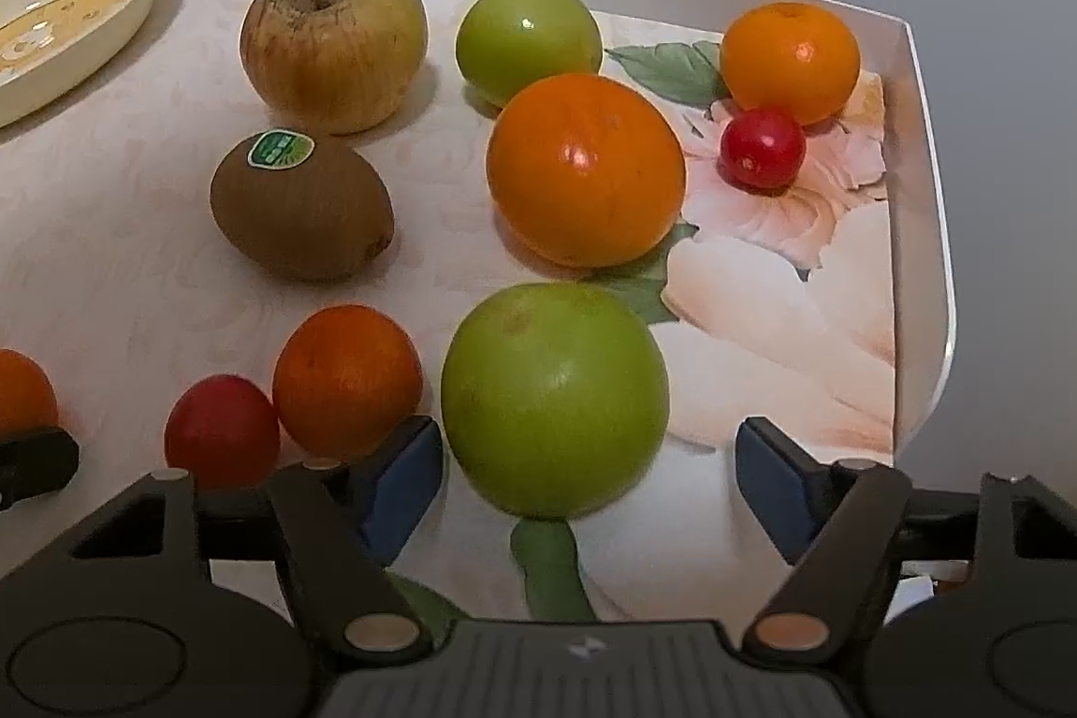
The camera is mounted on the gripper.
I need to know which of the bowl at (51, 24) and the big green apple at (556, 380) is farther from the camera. That's the bowl.
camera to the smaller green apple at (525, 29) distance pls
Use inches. It's about 9.6 in away.
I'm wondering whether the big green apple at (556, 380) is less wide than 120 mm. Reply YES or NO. YES
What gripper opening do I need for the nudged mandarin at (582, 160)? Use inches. roughly 2.3 in
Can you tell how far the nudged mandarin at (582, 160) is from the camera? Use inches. Approximately 7.6 in.
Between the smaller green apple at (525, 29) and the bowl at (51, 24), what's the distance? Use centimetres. Somewhere around 34.0 cm.
